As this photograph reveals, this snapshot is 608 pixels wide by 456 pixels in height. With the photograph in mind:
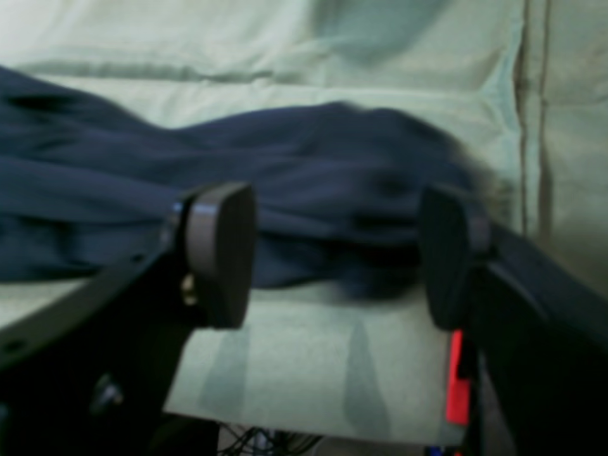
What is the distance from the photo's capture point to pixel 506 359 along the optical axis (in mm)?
68

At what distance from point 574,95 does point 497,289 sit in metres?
0.175

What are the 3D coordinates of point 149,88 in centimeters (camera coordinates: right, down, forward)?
(-10.2, -9.3, 24.1)

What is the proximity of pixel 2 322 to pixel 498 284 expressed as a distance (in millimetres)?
278

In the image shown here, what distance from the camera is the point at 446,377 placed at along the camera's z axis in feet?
0.555

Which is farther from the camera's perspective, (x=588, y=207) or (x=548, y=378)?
(x=588, y=207)

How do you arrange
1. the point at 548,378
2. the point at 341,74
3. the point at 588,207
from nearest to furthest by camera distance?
the point at 548,378
the point at 588,207
the point at 341,74

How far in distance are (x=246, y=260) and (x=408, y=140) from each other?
11.1cm

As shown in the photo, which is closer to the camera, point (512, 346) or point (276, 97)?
point (512, 346)

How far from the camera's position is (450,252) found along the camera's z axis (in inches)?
3.34

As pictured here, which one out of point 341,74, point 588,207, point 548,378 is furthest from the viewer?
point 341,74

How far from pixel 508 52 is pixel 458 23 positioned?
3.5cm

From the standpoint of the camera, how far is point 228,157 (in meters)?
0.185

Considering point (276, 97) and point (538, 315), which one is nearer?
point (538, 315)

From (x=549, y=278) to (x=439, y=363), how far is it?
125 mm

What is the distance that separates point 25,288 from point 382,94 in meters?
0.238

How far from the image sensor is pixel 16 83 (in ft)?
0.749

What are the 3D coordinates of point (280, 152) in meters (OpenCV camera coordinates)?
(-0.012, -0.039, 0.183)

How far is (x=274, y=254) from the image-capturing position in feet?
0.570

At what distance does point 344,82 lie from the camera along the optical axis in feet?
0.691

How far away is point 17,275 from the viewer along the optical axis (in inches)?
8.14

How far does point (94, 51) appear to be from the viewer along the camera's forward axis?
256 mm

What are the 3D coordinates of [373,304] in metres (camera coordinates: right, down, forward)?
(0.037, 0.041, 0.183)
